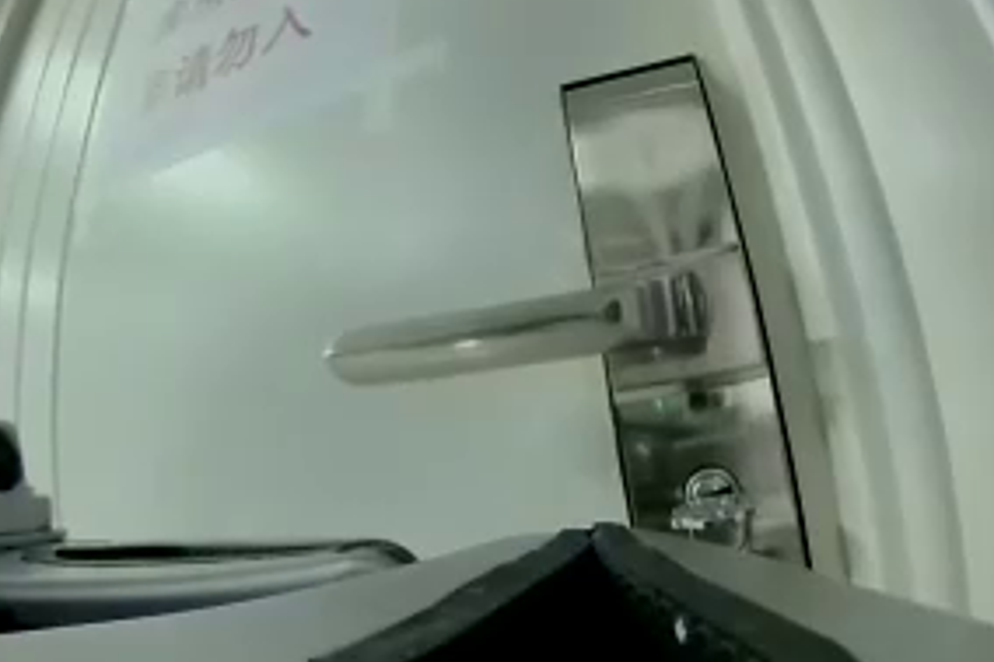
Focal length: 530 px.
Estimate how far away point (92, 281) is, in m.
0.320
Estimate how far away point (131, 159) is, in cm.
33.9
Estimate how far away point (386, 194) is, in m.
0.274
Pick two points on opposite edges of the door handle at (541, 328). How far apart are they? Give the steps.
True span ≈ 12.9 cm
Endpoints: (331, 364), (704, 302)
Apparent span = √((704 - 331)² + (364 - 302)²) = 378 px
